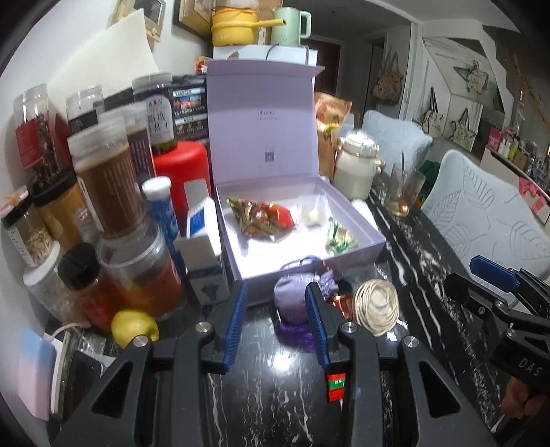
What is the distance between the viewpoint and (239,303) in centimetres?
9.7

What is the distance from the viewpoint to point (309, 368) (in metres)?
0.199

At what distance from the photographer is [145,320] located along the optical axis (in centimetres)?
18.4

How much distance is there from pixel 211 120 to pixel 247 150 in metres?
0.090

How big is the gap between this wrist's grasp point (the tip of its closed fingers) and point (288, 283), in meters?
0.106

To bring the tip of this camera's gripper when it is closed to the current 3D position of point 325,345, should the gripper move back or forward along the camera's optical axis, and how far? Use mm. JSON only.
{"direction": "back", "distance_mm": 61}

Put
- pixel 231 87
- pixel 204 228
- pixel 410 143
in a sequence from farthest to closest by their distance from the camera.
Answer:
1. pixel 410 143
2. pixel 231 87
3. pixel 204 228

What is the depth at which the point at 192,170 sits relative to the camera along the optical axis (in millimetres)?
260

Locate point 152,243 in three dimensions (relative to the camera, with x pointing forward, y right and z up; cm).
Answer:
(18.3, -11.9, -1.0)

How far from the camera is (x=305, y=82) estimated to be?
0.361m

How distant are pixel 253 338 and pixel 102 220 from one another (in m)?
0.206

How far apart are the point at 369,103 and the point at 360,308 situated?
10.571 feet

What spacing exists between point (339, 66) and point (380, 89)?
1693mm

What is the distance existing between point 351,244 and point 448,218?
1.194ft

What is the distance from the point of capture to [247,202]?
335mm

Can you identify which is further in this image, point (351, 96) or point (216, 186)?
point (351, 96)

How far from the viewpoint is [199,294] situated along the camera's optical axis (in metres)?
0.235

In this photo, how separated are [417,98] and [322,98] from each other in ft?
5.884

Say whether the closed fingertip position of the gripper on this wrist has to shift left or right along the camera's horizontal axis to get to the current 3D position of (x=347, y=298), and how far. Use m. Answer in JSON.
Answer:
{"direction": "right", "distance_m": 0.093}

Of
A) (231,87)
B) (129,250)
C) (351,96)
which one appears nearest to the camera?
(129,250)

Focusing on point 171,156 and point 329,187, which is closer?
point 171,156

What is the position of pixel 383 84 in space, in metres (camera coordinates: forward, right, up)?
(1.616, 1.168, 1.581)

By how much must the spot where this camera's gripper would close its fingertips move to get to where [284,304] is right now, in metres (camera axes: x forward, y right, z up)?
(0.097, 0.012, -0.046)

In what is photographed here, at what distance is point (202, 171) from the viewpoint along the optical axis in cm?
27.8

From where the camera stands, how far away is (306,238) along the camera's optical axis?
36.1 centimetres

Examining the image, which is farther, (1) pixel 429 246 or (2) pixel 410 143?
(2) pixel 410 143

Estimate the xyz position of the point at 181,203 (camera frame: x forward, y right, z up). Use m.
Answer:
(0.272, -0.129, 0.041)
